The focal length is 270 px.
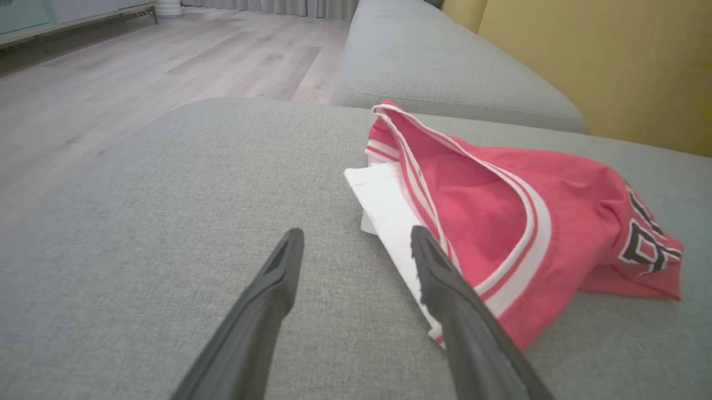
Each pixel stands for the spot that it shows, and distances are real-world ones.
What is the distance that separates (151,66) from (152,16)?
1611 mm

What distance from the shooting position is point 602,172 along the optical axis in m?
0.160

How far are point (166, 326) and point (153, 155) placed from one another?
195 mm

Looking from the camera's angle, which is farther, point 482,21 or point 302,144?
point 482,21

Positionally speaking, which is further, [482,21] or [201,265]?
[482,21]

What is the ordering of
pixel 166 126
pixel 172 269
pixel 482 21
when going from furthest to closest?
1. pixel 482 21
2. pixel 166 126
3. pixel 172 269

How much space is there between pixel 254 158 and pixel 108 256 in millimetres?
137

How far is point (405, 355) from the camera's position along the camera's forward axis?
146mm

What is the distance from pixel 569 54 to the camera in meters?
0.690

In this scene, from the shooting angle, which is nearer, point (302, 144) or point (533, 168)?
point (533, 168)

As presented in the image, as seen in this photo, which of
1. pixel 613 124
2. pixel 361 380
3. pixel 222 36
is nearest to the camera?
pixel 361 380

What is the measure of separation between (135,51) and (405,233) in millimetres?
2306

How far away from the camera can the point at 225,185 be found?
23.1cm

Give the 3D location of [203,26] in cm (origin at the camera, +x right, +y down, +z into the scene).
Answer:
(-132.5, -161.6, 229.2)

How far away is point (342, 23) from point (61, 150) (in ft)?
9.805

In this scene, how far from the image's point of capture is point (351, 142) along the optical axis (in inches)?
11.69

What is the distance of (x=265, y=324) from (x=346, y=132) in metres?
0.272

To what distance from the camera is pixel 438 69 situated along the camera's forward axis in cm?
60.1

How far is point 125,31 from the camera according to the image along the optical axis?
1.981 meters

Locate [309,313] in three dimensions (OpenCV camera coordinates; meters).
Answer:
(-0.027, 0.059, 0.157)

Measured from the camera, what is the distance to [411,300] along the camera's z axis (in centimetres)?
16.6

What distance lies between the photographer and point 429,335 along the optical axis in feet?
0.501

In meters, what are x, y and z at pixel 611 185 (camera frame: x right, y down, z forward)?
(0.151, -0.016, 0.156)
